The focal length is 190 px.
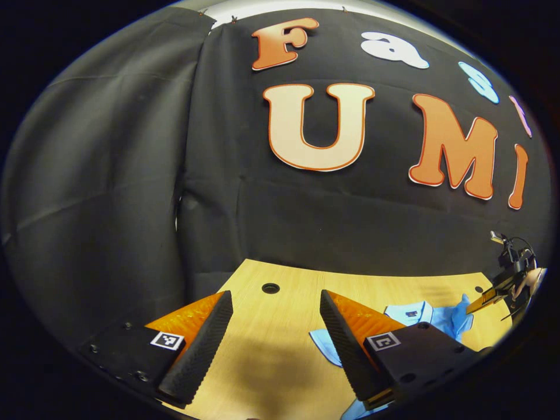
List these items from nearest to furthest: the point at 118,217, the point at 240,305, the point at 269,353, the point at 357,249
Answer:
the point at 269,353, the point at 118,217, the point at 240,305, the point at 357,249

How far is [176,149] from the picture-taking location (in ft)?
1.542

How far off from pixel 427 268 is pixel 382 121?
60.4 centimetres

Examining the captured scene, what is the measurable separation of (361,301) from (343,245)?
0.739 feet

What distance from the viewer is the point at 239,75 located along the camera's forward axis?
50.7 cm

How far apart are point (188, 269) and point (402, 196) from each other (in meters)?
0.776

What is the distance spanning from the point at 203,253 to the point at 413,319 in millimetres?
751

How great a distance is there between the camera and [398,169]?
1.488 feet

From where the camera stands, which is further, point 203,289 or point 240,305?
point 203,289

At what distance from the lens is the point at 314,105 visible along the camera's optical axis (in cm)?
48.2

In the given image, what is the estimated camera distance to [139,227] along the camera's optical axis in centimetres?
40.1

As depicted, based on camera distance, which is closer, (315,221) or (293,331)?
(293,331)

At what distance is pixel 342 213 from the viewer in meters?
0.566

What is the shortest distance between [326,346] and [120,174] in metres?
0.684

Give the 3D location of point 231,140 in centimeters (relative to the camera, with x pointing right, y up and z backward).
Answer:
(-16.7, 27.6, -59.8)

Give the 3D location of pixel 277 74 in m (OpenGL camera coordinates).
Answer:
(-0.007, 0.532, -0.482)

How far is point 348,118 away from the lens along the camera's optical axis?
0.454 metres

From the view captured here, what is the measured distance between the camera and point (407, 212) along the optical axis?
0.484 meters

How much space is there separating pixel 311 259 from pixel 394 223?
1.080 feet

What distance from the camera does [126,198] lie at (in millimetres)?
362

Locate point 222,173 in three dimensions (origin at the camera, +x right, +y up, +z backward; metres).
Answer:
(-0.193, 0.140, -0.598)

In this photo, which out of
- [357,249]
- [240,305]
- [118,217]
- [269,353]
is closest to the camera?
[269,353]
